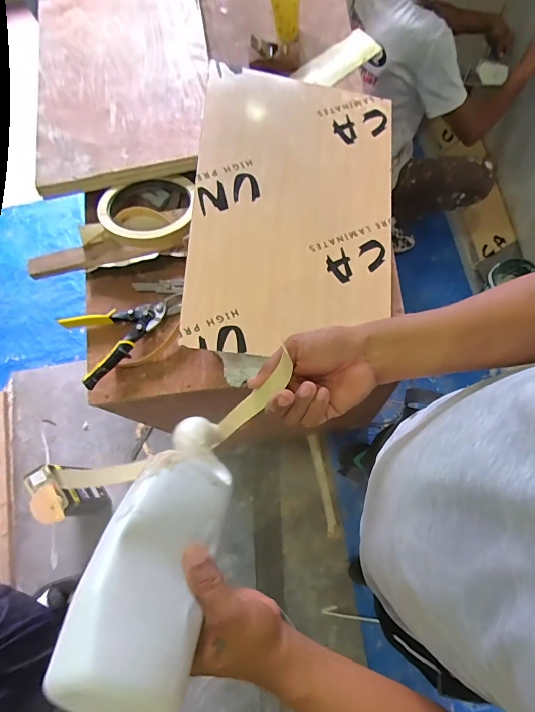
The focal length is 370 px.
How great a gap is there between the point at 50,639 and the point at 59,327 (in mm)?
1170

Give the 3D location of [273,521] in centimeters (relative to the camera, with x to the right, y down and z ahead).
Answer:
(2.8, 64.4, 132.2)

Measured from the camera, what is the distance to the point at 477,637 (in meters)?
0.199

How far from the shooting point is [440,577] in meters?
0.237

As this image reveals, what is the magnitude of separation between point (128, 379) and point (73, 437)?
1.010 meters

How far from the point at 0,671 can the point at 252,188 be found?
1.249 m

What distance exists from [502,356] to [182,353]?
0.546 m

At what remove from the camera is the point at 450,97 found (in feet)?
3.936

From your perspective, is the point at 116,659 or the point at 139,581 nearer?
the point at 116,659

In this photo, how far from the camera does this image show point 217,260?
69.7 centimetres

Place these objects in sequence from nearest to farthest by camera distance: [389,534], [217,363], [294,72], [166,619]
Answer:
1. [166,619]
2. [389,534]
3. [217,363]
4. [294,72]

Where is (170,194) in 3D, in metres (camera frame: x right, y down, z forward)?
(-0.185, -0.309, 0.852)

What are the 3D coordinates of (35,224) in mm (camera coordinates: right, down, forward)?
(-1014, -543, 1938)

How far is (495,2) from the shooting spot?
4.829ft

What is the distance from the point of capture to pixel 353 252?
0.719 meters

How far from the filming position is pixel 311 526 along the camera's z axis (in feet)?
4.188

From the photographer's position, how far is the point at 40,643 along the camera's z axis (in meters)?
0.959

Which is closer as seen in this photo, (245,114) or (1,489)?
(245,114)

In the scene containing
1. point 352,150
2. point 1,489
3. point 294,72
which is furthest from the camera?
point 1,489

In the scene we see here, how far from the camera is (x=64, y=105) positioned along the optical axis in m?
0.924

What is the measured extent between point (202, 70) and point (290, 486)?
1177mm

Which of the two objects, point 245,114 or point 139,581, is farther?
point 245,114

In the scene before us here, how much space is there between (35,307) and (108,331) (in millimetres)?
1236
